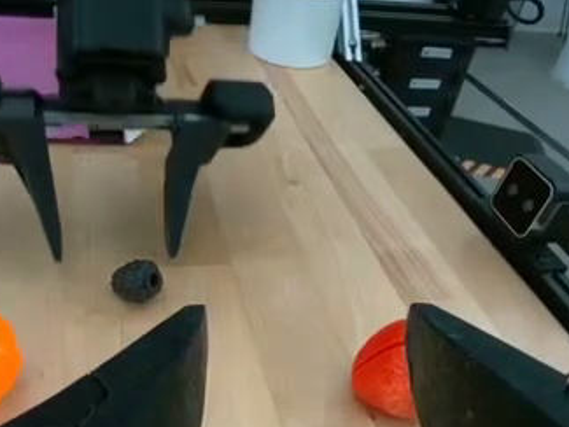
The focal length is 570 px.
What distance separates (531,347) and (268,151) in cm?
23.8

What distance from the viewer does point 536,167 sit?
0.382 meters

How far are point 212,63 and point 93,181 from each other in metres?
0.251

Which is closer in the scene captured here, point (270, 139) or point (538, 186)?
point (538, 186)

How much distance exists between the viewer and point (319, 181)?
433mm

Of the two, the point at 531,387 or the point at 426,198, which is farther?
the point at 426,198

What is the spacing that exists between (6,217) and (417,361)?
1.030 feet

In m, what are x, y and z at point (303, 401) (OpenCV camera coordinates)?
(0.009, 0.089, 0.266)

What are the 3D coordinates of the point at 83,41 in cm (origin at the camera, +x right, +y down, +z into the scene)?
(-10.6, -9.1, 29.4)

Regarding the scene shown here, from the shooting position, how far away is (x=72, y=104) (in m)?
0.311

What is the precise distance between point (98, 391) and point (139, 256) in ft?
0.882

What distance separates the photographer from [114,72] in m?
0.312

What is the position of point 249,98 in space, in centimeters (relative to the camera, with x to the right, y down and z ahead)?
(-2.1, -6.6, 33.1)

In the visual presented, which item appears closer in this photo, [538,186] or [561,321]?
[561,321]

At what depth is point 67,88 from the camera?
0.302 metres

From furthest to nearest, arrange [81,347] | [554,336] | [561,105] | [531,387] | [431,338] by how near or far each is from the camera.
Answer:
[561,105]
[554,336]
[81,347]
[431,338]
[531,387]

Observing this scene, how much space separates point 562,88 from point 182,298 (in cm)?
318.2

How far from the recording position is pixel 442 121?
85.6cm

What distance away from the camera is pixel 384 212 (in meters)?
0.414

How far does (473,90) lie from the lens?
2.839 m

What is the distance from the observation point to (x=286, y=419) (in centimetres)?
25.6

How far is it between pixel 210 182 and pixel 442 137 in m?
0.553

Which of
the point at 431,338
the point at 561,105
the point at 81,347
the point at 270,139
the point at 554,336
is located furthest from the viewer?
the point at 561,105
